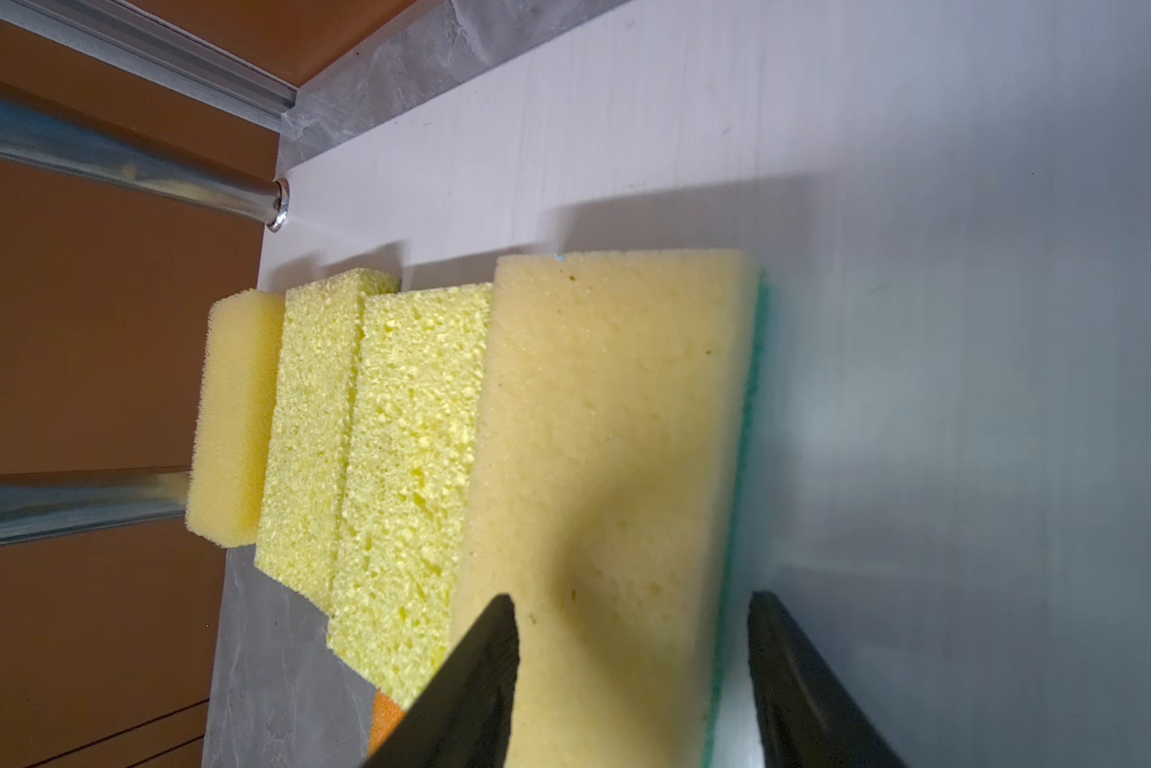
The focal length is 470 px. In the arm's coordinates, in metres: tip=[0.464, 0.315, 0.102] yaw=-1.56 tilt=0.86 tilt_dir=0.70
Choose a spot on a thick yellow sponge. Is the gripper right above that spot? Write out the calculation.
Thick yellow sponge: at (244, 328)
Where the gripper would land: (627, 617)
Error right in the image ≈ -0.223 m
Error up in the image ≈ 0.081 m
Image right, in the arm's axes = (cos(yaw), sin(yaw)) = (cos(-1.56), sin(-1.56)) = (0.011, -1.000)
Image up, in the arm's axes = (-sin(yaw), cos(yaw)) = (1.000, 0.011)
Move = error right × image right + error up × image up = -0.223 × (0.011, -1.000) + 0.081 × (1.000, 0.011) = (0.079, 0.224) m
Target = tip + move = (0.464, 0.315) + (0.079, 0.224) = (0.543, 0.539) m
Distance to move = √(0.079² + 0.224²) = 0.238 m
Lined up (within 0.02 m)? 0.238 ≥ 0.02, so no
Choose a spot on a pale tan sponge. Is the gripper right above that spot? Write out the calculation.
Pale tan sponge: at (622, 334)
Where the gripper would land: (627, 617)
Error right in the image ≈ 0.002 m
Error up in the image ≈ 0.053 m
Image right, in the arm's axes = (cos(yaw), sin(yaw)) = (cos(-1.56), sin(-1.56)) = (0.011, -1.000)
Image up, in the arm's axes = (-sin(yaw), cos(yaw)) = (1.000, 0.011)
Move = error right × image right + error up × image up = 0.002 × (0.011, -1.000) + 0.053 × (1.000, 0.011) = (0.053, -0.001) m
Target = tip + move = (0.464, 0.315) + (0.053, -0.001) = (0.517, 0.314) m
Distance to move = √(0.053² + (-0.001)²) = 0.053 m
Lined up (within 0.02 m)? 0.053 ≥ 0.02, so no
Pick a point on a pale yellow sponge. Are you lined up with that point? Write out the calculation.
Pale yellow sponge: at (322, 308)
Where the gripper would land: (627, 617)
Error right in the image ≈ -0.161 m
Error up in the image ≈ 0.083 m
Image right, in the arm's axes = (cos(yaw), sin(yaw)) = (cos(-1.56), sin(-1.56)) = (0.011, -1.000)
Image up, in the arm's axes = (-sin(yaw), cos(yaw)) = (1.000, 0.011)
Move = error right × image right + error up × image up = -0.161 × (0.011, -1.000) + 0.083 × (1.000, 0.011) = (0.081, 0.162) m
Target = tip + move = (0.464, 0.315) + (0.081, 0.162) = (0.545, 0.477) m
Distance to move = √(0.081² + 0.162²) = 0.181 m
Lined up (within 0.02 m)? 0.181 ≥ 0.02, so no
